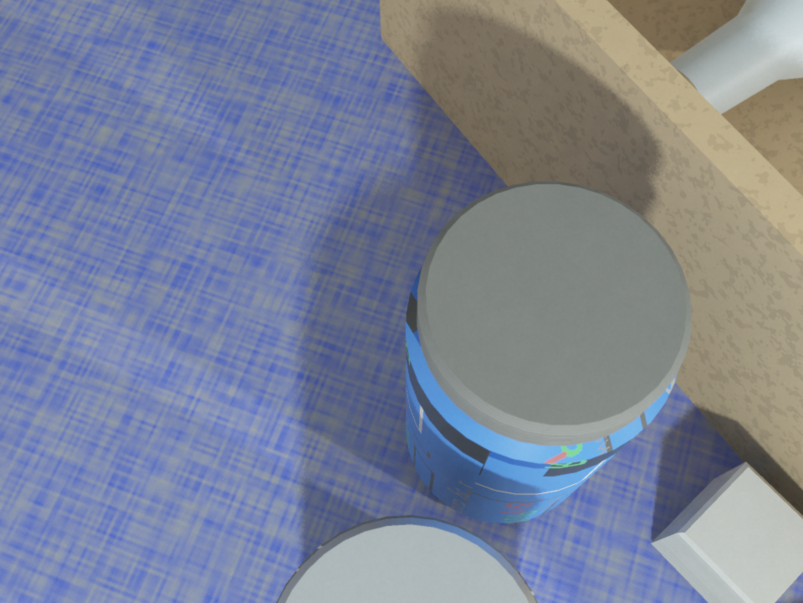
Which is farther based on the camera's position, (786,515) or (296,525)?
(296,525)

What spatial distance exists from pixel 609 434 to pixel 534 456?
19 millimetres

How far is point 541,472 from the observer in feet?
0.727

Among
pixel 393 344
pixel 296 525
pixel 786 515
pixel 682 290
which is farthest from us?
pixel 393 344

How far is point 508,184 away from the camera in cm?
37.5

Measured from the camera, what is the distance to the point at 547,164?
33.2 cm

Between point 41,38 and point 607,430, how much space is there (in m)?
0.344

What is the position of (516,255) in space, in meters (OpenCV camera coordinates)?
(0.028, -0.011, 0.209)

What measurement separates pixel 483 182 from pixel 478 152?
0.051ft

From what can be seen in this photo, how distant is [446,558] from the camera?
20.8 cm

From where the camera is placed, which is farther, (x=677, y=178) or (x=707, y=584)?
(x=707, y=584)

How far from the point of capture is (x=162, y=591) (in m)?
0.314

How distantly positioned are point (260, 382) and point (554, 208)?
0.560ft

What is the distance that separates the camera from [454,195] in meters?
0.375

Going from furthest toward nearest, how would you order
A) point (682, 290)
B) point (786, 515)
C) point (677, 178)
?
point (786, 515) → point (677, 178) → point (682, 290)

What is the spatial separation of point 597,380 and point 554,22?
0.131 metres

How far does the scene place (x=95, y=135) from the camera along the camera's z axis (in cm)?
38.8

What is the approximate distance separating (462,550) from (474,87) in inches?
8.10

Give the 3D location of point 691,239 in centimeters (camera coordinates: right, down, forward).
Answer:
(9.4, -2.0, 27.4)

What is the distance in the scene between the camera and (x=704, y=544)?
284 millimetres

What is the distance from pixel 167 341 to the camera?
1.150ft

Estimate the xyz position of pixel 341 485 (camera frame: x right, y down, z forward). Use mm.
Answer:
(-23, 71, 328)
